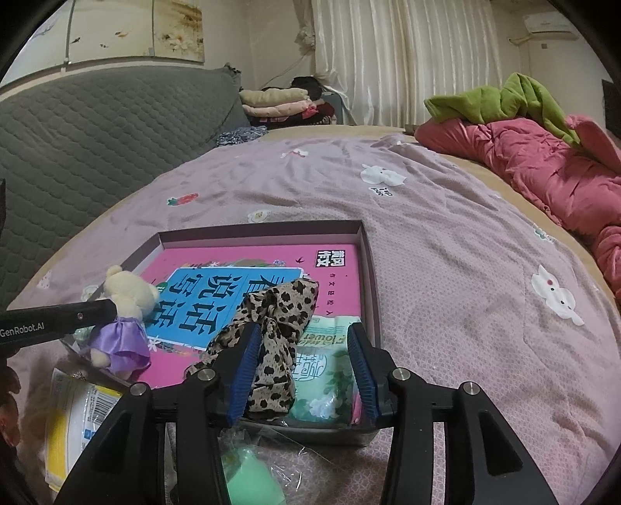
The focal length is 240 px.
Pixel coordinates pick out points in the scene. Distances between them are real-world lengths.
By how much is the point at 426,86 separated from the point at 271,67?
5.613 feet

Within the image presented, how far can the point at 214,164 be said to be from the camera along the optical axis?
2.165ft

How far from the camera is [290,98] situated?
57.35 inches

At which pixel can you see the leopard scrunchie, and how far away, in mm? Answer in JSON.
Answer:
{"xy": [272, 342], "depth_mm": 117}

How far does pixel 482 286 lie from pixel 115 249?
54.2 cm

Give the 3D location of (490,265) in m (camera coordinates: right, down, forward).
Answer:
(0.213, 0.000, 0.217)

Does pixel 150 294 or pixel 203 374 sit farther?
pixel 150 294

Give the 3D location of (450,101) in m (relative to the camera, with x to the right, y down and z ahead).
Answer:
(0.522, -0.592, 0.596)

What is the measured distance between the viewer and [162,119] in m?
0.760

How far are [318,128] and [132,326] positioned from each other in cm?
146.8

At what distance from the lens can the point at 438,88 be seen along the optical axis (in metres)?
1.775

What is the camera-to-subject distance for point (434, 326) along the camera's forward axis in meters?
0.171

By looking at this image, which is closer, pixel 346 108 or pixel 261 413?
pixel 261 413

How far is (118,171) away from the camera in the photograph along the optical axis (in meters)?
0.593

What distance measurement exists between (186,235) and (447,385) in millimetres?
353

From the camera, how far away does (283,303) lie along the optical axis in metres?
0.138

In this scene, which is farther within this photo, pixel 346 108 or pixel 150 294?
pixel 346 108

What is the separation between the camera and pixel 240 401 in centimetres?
7.4
